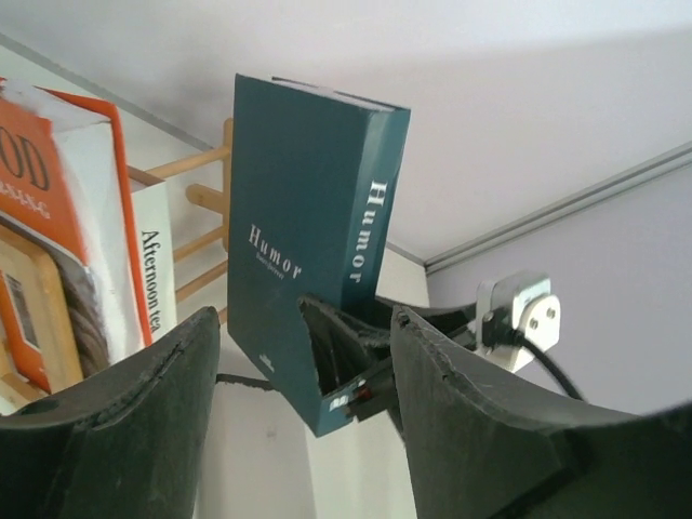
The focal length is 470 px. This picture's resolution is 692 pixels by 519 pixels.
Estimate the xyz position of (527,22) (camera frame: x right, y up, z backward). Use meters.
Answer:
(0.236, 0.312, -0.628)

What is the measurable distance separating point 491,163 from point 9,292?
76.6cm

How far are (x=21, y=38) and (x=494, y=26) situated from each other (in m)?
0.629

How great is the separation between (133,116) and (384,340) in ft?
1.897

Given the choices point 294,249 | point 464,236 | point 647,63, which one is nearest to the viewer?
point 294,249

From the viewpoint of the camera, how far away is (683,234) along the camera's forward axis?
2.746ft

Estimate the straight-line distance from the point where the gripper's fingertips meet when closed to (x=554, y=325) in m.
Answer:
0.182

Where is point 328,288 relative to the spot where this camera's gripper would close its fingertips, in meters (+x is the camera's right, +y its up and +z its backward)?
(0.000, -0.003, -0.199)

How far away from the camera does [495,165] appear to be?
874mm

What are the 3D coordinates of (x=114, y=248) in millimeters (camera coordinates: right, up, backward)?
(-142, 7, -272)

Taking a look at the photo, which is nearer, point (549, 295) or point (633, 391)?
point (549, 295)

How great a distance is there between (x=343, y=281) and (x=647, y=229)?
30.34 inches

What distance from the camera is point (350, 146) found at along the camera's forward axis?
30.4 centimetres

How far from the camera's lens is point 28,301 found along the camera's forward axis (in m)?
0.297

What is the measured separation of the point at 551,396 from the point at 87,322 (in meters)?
0.304

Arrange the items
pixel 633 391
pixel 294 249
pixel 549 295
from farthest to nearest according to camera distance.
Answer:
pixel 633 391
pixel 294 249
pixel 549 295

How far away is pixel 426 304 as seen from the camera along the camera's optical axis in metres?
1.096

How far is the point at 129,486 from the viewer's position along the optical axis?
70 millimetres

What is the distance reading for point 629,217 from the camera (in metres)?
0.905

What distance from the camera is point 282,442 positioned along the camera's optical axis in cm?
58.1

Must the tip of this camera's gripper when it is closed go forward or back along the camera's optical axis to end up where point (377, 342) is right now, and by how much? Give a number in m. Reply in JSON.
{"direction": "forward", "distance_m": 0.147}

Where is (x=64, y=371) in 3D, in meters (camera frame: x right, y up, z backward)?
(-0.203, -0.081, -0.317)

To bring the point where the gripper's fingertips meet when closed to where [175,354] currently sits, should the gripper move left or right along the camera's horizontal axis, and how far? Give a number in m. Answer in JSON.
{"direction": "left", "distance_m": 0.024}

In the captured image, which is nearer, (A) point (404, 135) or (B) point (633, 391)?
(A) point (404, 135)

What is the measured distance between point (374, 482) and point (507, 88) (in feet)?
2.119

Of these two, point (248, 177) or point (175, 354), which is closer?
point (175, 354)

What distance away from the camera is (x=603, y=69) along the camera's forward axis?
27.72 inches
